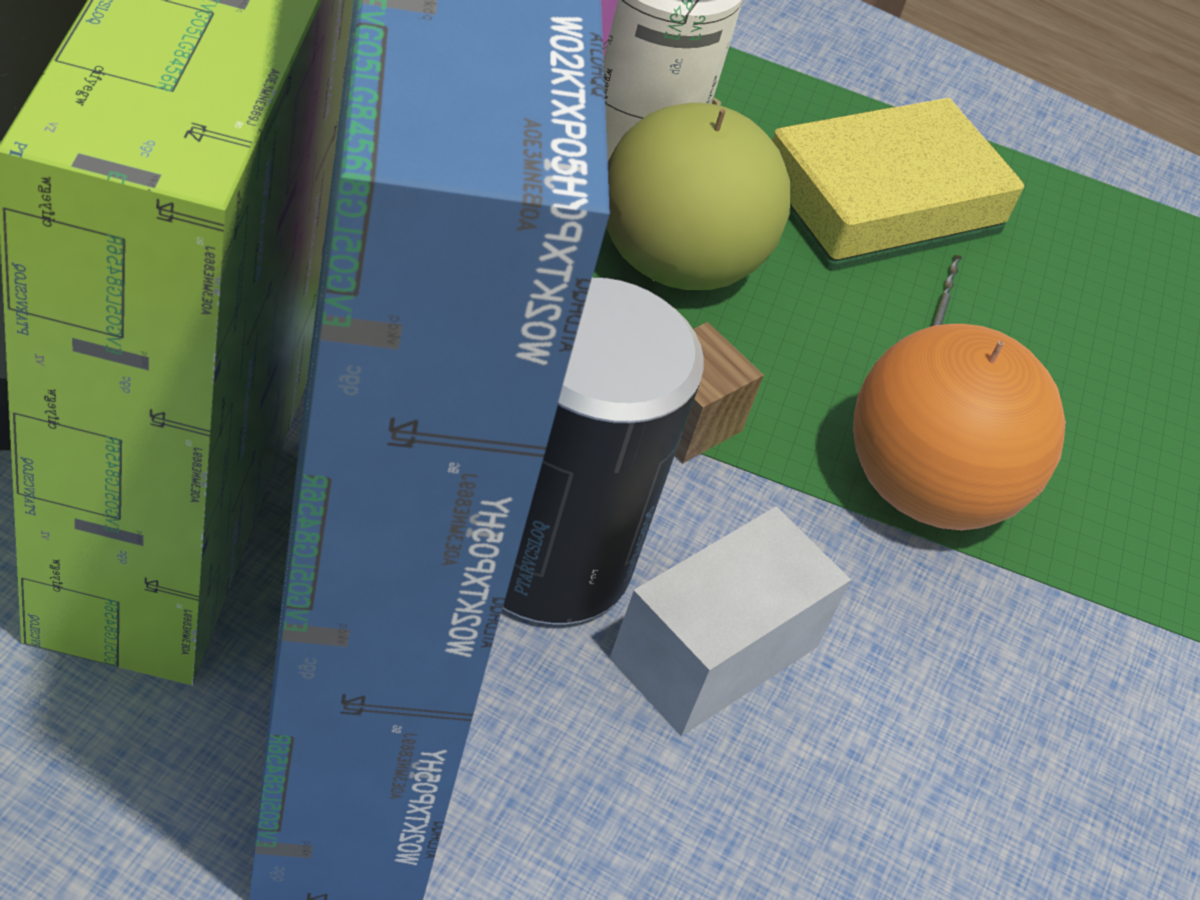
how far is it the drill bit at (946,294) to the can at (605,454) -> 292 mm
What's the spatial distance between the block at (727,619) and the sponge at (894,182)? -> 285 mm
